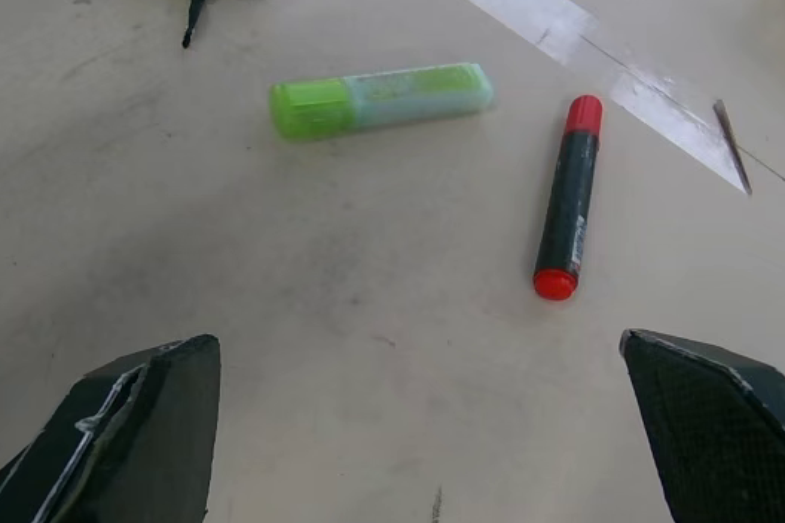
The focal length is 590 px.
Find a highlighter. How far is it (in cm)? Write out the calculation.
Position in the image: (379, 98)
Edges: (378, 73), (384, 127)
Apparent size = √((384 - 378)² + (127 - 73)²) = 54 px
Real size ≈ 2.2 cm
Depth = focal length · real size / apparent size = 590 · 2.2 / 54 = 24.0 cm
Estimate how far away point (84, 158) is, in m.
0.205
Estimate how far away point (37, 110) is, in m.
0.211
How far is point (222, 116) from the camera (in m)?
0.223
